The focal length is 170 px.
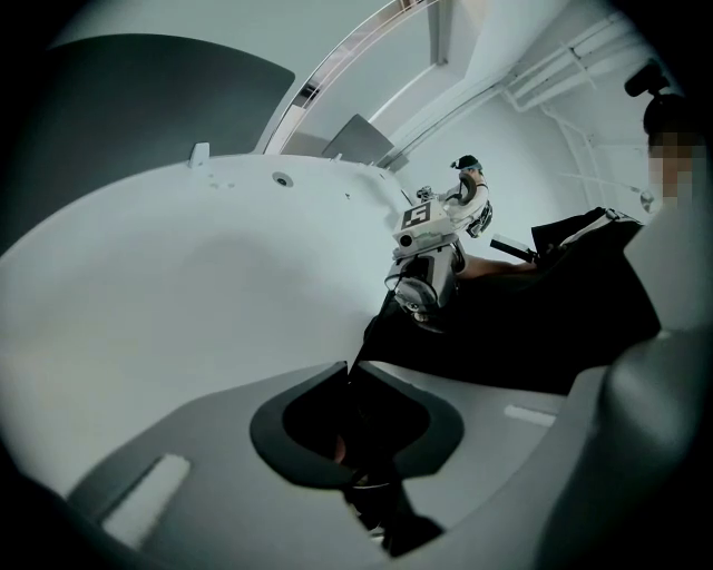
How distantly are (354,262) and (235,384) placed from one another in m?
0.409

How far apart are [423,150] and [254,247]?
83.80 inches

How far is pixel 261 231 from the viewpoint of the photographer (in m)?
0.318

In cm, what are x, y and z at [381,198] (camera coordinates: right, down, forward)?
(16.3, -51.0, 94.8)

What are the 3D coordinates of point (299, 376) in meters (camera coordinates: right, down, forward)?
(-0.030, 0.051, 0.082)

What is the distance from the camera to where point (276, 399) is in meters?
0.060

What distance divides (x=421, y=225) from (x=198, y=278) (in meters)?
0.350

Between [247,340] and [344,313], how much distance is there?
214mm

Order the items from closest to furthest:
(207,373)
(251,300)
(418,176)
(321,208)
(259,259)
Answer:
(207,373) → (251,300) → (259,259) → (321,208) → (418,176)

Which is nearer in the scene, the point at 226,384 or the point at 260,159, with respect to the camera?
the point at 226,384

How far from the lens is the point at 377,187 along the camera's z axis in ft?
3.257

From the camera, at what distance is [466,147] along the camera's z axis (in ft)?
4.537

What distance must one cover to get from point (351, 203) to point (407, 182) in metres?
1.448

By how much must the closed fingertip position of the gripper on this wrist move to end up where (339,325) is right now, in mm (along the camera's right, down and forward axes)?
(-42, 41, 250)

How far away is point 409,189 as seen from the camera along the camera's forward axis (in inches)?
66.70

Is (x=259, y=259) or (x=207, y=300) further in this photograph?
(x=259, y=259)

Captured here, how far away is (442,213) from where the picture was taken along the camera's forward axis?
8.57 inches

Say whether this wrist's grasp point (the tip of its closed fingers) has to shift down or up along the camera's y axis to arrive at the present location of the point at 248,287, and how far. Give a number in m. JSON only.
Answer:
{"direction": "up", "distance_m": 0.045}

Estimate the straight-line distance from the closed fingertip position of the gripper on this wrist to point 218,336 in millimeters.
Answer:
226

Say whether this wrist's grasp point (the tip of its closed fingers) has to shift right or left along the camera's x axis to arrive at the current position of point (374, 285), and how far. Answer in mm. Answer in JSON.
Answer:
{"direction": "right", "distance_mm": 54}

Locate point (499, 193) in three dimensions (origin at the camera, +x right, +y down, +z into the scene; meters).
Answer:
(1.675, -1.038, 1.443)

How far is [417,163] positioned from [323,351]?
2.109 metres

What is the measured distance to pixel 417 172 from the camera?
162.0cm

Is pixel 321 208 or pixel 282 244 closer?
pixel 282 244

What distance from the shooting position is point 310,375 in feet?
0.276

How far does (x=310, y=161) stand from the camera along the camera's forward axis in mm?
565

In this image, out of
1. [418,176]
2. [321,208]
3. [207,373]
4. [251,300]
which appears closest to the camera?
[207,373]
